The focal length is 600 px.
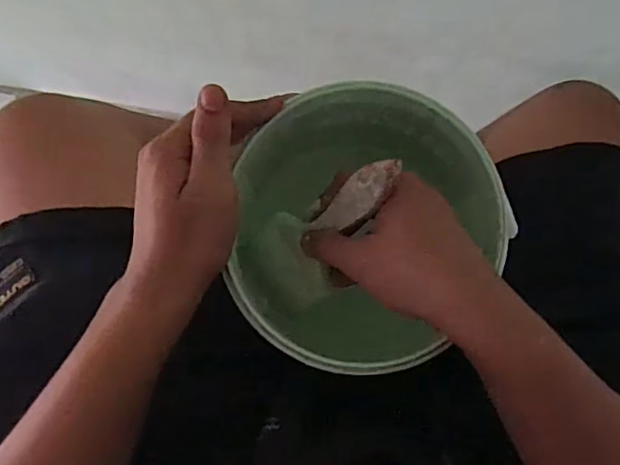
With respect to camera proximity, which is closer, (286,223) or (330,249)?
(330,249)

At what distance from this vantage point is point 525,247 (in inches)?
19.13

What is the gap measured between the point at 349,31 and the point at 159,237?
3.468 ft

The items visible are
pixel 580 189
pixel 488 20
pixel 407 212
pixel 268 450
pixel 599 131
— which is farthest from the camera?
pixel 488 20

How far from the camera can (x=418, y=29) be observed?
4.241ft

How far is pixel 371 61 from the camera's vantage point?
1312 mm

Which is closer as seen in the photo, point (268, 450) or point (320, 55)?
point (268, 450)

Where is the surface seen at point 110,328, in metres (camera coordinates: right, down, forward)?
(-0.106, 0.051, 0.333)

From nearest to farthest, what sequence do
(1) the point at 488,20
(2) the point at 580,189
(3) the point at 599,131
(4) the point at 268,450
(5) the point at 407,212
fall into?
1. (5) the point at 407,212
2. (4) the point at 268,450
3. (2) the point at 580,189
4. (3) the point at 599,131
5. (1) the point at 488,20

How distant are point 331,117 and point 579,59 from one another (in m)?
1.432

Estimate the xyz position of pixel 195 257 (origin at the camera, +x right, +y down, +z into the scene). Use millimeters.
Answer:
(-62, 14, 339)

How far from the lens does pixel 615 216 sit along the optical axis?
1.508ft

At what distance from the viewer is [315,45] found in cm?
129.0

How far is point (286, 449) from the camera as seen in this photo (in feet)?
1.309

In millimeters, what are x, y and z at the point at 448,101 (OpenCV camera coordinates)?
(324, -308, 1376)

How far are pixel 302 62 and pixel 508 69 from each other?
462 millimetres

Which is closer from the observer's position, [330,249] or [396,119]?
[330,249]

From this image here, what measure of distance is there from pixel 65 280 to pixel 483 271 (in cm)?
28.7

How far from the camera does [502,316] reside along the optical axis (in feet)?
1.044

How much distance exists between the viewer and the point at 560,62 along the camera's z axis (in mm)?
1644

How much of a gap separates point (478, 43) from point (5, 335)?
1.146m

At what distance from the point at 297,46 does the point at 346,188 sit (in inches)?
39.75

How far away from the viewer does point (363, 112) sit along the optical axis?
0.434 meters
